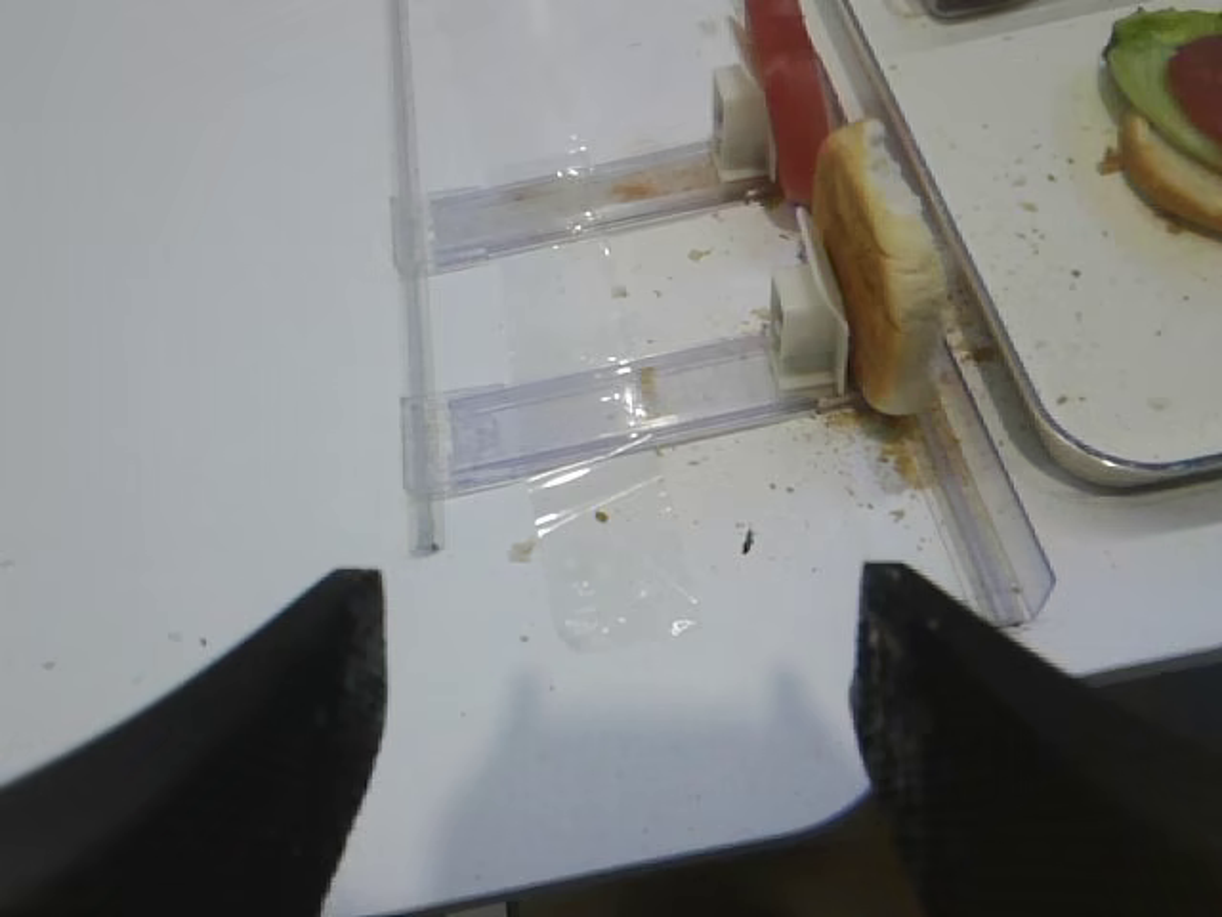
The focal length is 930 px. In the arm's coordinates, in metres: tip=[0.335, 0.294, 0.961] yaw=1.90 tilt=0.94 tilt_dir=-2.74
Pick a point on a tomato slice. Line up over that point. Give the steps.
Tomato slice: pixel (804, 113)
Going straight down, the gripper lands at: (679, 826)
Offset right in the picture ≈ 0.055 m
Offset up in the picture ≈ 0.211 m
Picture right, in the arm's axes = (cos(yaw), sin(yaw)) = (cos(1.90), sin(1.90)) = (-0.323, 0.946)
Picture up, in the arm's axes = (-sin(yaw), cos(yaw)) = (-0.946, -0.323)
Move = offset right · picture right + offset up · picture up = 0.055 · (-0.323, 0.946) + 0.211 · (-0.946, -0.323) = (-0.217, -0.016) m
Target = tip + move = (0.335, 0.294) + (-0.217, -0.016) = (0.118, 0.278) m
Distance to move = √((-0.217)² + (-0.016)²) = 0.218 m
Lined up already (within 0.02 m)? 0.218 ≥ 0.02, so no
